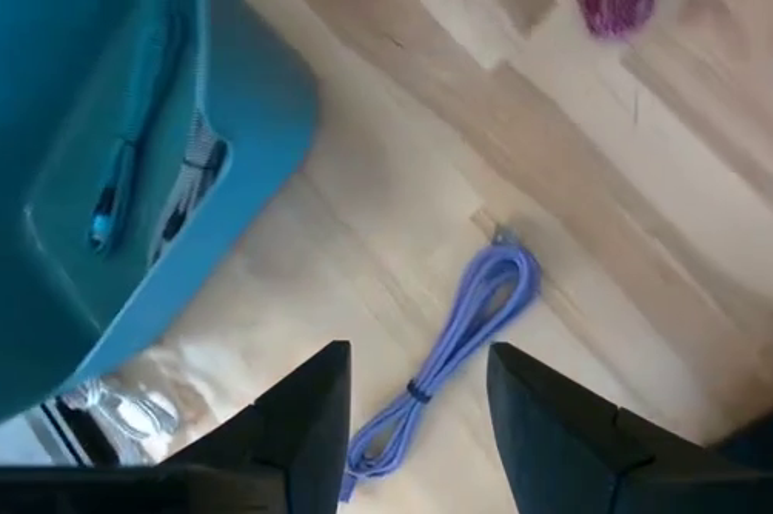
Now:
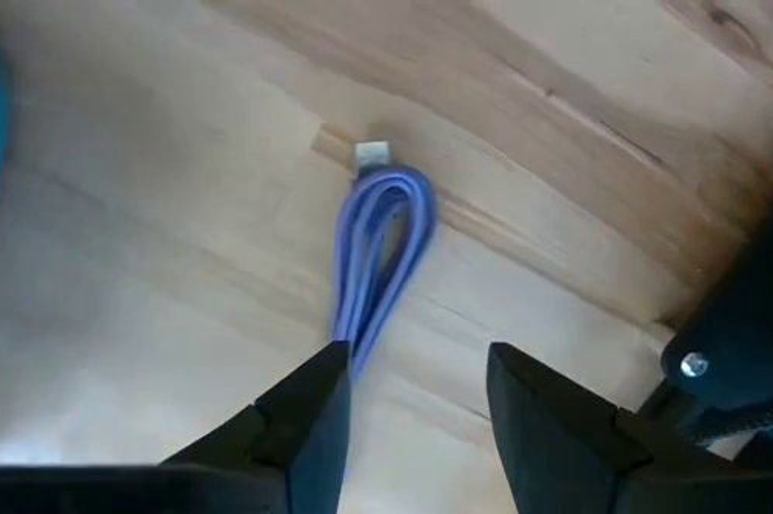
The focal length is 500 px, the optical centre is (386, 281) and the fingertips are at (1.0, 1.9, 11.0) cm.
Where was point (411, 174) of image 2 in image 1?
[526, 255]
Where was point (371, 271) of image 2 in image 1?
[477, 311]
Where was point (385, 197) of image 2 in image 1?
[503, 264]
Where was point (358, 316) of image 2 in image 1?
[456, 338]
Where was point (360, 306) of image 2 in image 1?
[460, 332]
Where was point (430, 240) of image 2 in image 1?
[525, 306]
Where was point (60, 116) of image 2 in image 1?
[334, 154]
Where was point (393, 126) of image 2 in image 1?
[526, 221]
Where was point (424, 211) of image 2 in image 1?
[526, 283]
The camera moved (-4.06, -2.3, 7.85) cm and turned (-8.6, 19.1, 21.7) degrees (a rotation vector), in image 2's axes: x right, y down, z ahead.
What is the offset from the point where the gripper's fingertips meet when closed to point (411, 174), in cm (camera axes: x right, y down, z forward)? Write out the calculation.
In image 1: (526, 255)
Lens distortion: small
Without the rotation = (526, 255) rotated by (8.6, -19.1, -21.7) degrees = (327, 163)
Parallax in x = 327 - 411 = -84 px
Pixels from centre = 327 - 386 = -59 px
Depth = (focal length * move right - pixels from centre * move ahead) / parallax = (500 * (-4.06) - (-59) * 7.85) / (-84) = (-2030 - (-463.15)) / (-84) = -1566.85 / (-84) = 18.7 cm
Right of the camera = (x - centre x) * depth / focal length = (411 - 386) * 18.7 / 500 = 0.9 cm
Down from the camera = (y - centre y) * depth / focal length = (174 - 281) * 18.7 / 500 = -4.0 cm
From the fingertips = (right, down, depth) - fingertips = (0.9, -4.0, 18.7) - (1.0, 1.9, 11.0) = (-0.1, -5.9, 7.7) cm
Would closing now pinch that exact spot? no
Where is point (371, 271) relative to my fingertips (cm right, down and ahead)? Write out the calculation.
In image 1: (477, 311)
Lens distortion: small
Without the rotation = (477, 311) rotated by (8.6, -19.1, -21.7) degrees = (303, 233)
Parallax in x = 303 - 371 = -68 px
Pixels from centre = 303 - 386 = -83 px
Depth = (focal length * move right - pixels from centre * move ahead) / parallax = (500 * (-4.06) - (-83) * 7.85) / (-68) = (-2030 - (-651.55)) / (-68) = -1378.45 / (-68) = 20.3 cm
Right of the camera = (x - centre x) * depth / focal length = (371 - 386) * 20.3 / 500 = -0.6 cm
Down from the camera = (y - centre y) * depth / focal length = (271 - 281) * 20.3 / 500 = -0.4 cm
From the fingertips = (right, down, depth) - fingertips = (-0.6, -0.4, 20.3) - (1.0, 1.9, 11.0) = (-1.6, -2.3, 9.3) cm
Would closing now pinch that exact spot? no
